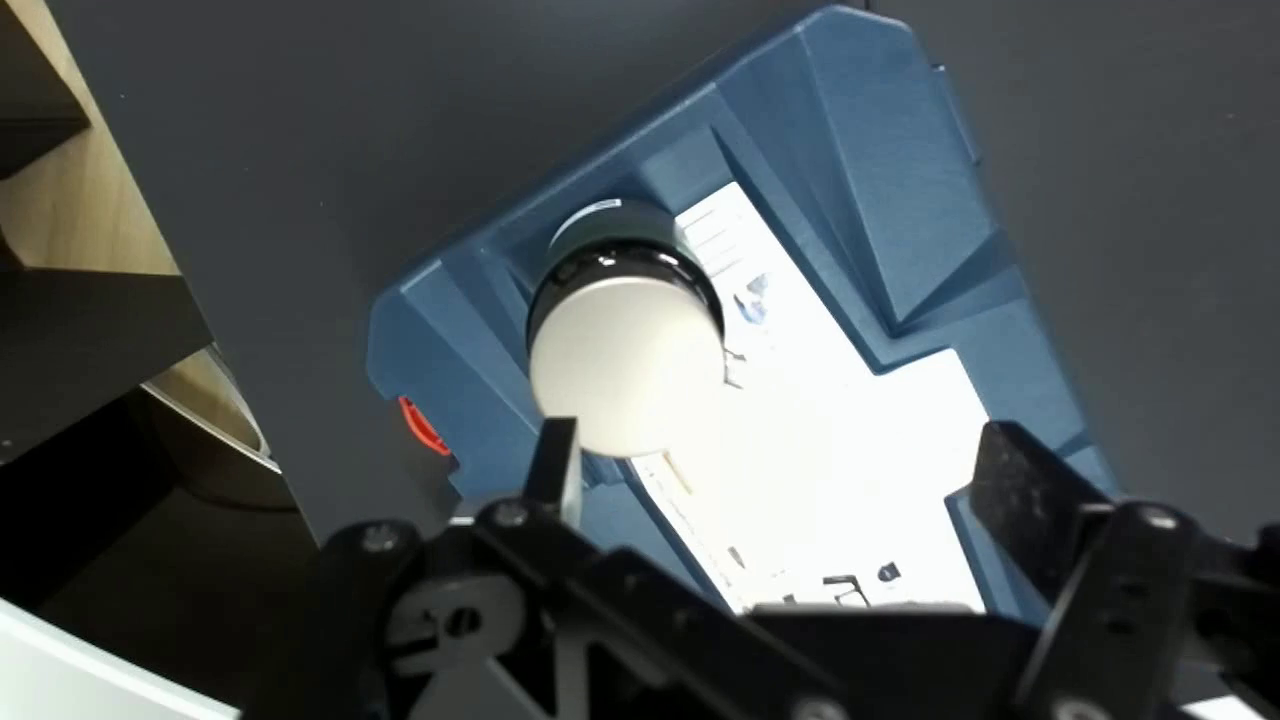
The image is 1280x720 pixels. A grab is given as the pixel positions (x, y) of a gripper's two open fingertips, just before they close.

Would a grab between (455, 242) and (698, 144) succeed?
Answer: No

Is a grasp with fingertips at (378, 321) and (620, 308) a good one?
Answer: No

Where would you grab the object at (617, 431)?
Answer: [[508, 314], [749, 346]]

